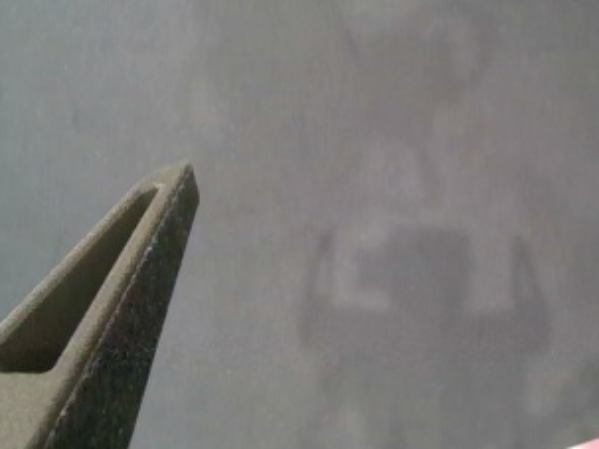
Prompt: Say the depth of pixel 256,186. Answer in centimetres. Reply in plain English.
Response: The distance between the camera and pixel 256,186 comes out to 36.1 centimeters.

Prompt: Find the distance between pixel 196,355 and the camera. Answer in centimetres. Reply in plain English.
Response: The camera sees pixel 196,355 at a depth of 37.1 centimeters.

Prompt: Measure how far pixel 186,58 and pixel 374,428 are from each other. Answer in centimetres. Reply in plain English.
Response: In the real scene, pixel 186,58 and pixel 374,428 are separated by 22.9 centimeters, point to point.

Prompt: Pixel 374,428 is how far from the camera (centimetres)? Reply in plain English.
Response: From the look of it, pixel 374,428 is 35.6 centimeters from the camera.

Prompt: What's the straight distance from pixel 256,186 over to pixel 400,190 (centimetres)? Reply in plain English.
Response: The straight-line distance between pixel 256,186 and pixel 400,190 is 8.0 centimeters.

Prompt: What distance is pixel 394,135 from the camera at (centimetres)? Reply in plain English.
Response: From the viewpoint of this photo, pixel 394,135 is 34.6 centimeters away.

